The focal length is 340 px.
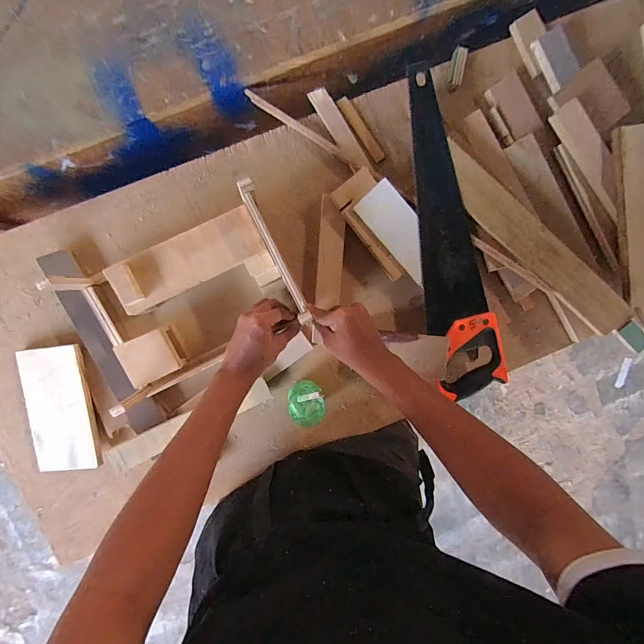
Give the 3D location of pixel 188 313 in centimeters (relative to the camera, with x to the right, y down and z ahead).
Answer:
(-21.0, -1.3, 53.0)

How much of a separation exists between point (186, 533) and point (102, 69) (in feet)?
2.028

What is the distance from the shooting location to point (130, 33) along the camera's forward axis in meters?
0.485

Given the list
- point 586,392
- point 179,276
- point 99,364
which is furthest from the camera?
point 586,392

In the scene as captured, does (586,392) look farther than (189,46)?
Yes

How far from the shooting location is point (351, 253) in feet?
1.795

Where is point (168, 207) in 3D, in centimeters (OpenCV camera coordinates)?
(-24.0, -17.9, 52.4)

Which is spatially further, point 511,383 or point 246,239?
point 511,383

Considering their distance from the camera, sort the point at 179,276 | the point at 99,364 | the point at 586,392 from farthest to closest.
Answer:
the point at 586,392
the point at 99,364
the point at 179,276

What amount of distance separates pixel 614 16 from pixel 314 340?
742 millimetres

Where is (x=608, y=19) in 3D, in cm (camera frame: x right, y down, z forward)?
(48.4, -51.1, 56.8)

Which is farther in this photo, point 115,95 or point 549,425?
point 549,425

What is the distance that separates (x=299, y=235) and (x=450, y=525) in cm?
47.4

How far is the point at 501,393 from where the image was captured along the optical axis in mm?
1435

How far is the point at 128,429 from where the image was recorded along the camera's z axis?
0.533 metres

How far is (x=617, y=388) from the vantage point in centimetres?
143.4

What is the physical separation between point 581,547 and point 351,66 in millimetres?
743

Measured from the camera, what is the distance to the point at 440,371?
537 mm

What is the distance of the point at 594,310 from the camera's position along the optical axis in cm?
53.6

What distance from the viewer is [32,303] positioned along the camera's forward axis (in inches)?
20.31

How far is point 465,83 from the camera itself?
1.775 ft

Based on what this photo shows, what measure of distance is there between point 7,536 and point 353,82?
1932mm

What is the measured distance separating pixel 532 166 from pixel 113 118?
650 mm
